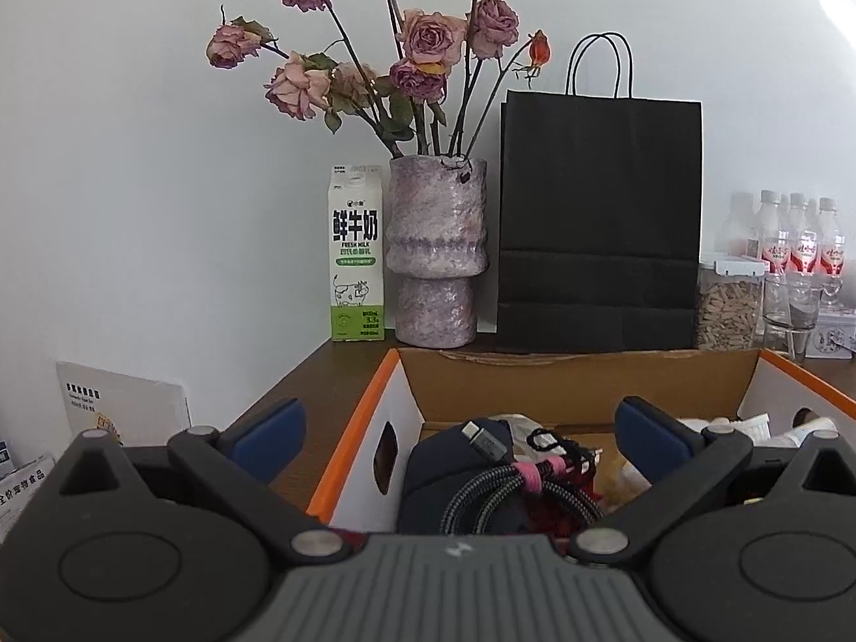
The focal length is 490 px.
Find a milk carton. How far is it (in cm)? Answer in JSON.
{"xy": [354, 193], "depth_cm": 60.9}
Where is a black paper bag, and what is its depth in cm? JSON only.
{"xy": [600, 178], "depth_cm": 56.5}
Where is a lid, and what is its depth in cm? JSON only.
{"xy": [731, 266], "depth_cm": 55.6}
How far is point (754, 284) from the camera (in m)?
0.56
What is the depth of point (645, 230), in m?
0.56
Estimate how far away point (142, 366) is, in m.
0.79
